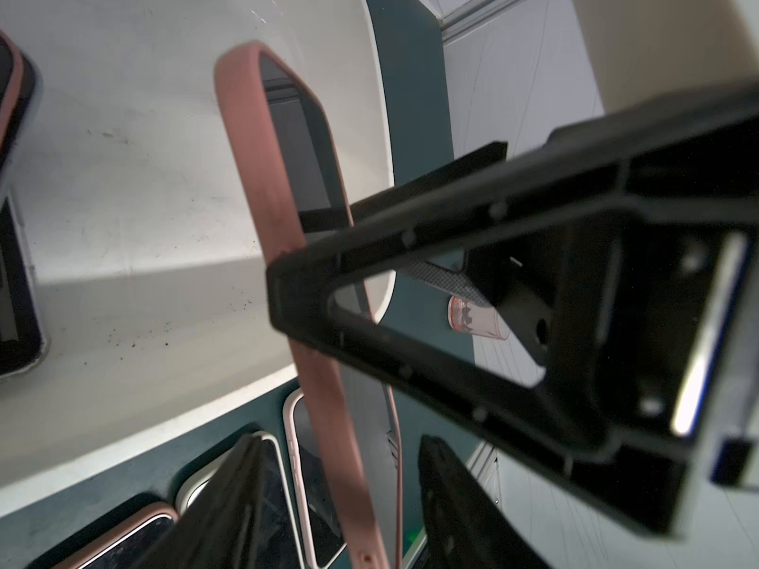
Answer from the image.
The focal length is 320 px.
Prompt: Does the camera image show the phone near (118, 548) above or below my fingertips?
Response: Below.

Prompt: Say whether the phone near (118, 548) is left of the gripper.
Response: Yes.

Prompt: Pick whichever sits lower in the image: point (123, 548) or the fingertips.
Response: Point (123, 548).

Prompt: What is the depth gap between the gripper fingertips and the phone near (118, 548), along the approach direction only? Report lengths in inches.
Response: About 1.1 inches.

